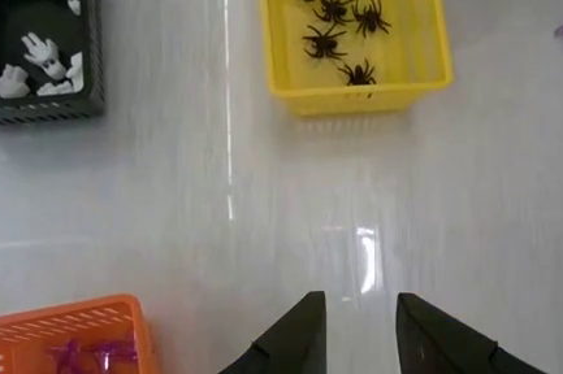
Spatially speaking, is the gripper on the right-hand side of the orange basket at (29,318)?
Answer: Yep.
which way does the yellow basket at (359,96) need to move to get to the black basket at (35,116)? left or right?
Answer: Left.
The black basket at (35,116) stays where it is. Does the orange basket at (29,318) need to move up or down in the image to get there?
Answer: Up.
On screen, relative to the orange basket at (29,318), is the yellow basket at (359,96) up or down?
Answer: Up.
